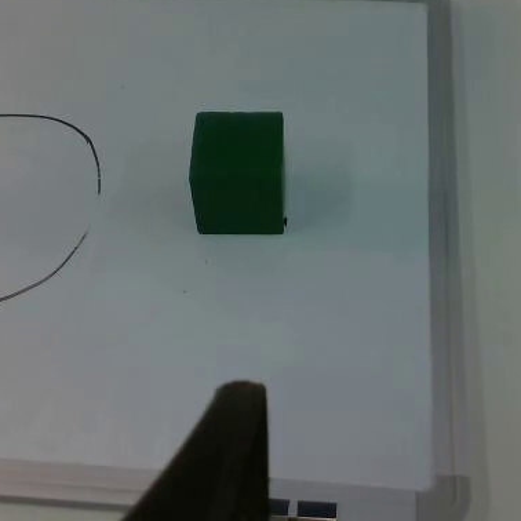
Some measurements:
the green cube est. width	49 mm.
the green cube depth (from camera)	432 mm.
